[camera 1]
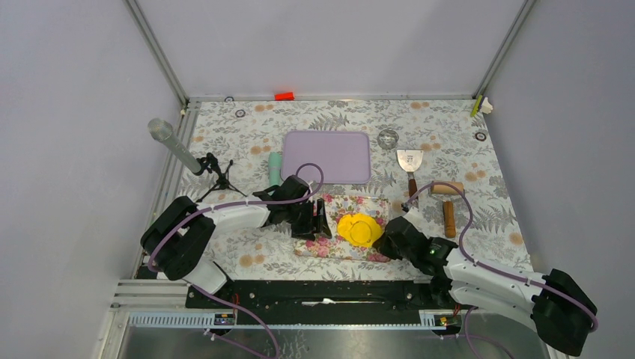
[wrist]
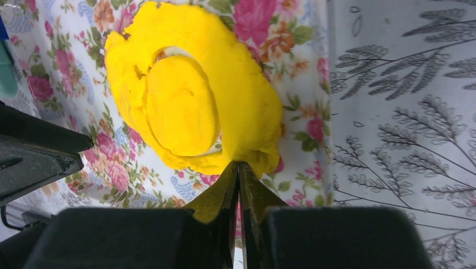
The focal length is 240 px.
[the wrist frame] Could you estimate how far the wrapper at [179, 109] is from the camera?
15.0 cm.
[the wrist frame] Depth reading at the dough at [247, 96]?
12.9 cm.
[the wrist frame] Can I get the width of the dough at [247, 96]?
12.8 cm.
